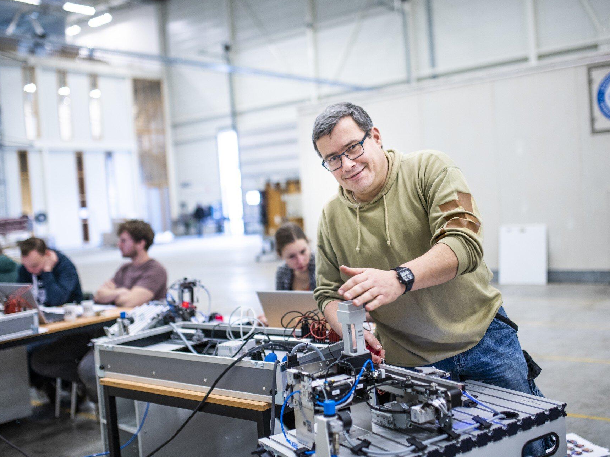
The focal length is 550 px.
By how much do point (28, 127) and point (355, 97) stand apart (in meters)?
10.8

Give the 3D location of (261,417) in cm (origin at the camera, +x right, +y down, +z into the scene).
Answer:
(-13, 56, 164)

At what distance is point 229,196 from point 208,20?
5058mm

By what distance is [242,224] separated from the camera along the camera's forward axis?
17.1m

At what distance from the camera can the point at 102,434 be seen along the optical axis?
7.89 ft

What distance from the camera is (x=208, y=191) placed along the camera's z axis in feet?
55.8

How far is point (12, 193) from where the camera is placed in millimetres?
14555

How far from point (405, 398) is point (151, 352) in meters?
1.09

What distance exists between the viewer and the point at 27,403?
3550mm

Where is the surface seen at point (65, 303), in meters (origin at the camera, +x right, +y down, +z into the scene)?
(-1.60, 0.50, 3.70)

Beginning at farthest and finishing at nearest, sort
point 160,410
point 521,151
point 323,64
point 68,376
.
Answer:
1. point 323,64
2. point 521,151
3. point 68,376
4. point 160,410

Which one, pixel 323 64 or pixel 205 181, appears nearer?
pixel 323 64

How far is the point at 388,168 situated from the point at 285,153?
41.5ft

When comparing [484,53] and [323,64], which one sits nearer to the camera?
[484,53]

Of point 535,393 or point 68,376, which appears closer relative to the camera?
point 535,393

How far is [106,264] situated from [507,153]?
26.5 ft

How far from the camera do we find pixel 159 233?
17765 mm

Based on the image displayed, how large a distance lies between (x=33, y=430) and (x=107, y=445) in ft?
4.71

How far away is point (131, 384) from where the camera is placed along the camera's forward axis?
2.04 metres

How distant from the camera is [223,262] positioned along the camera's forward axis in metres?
10.3

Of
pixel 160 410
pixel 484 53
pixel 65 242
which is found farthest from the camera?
pixel 65 242

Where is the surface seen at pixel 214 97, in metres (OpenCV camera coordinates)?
(-2.62, -3.81, 16.05)

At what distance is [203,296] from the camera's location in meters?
6.85
